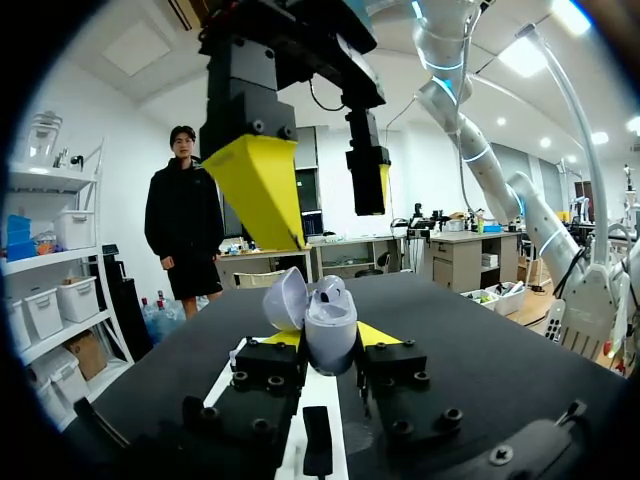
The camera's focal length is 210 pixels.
Q1. Is the distance from the camera to the case at <329, 322> greater than the distance to point <173, 310>? (yes/no)
A1. no

Q2. Is the distance from the camera to point <458, 270> greater than the distance to point <403, 191>? (yes/no)
A2. no

Q3. Is the distance from the camera to point <411, 74> greater than the distance to point <336, 100>? (yes/no)
A3. no

Q4. Is the distance from the camera to point <350, 239> greater than the distance to point <154, 309>? (yes/no)
A4. yes

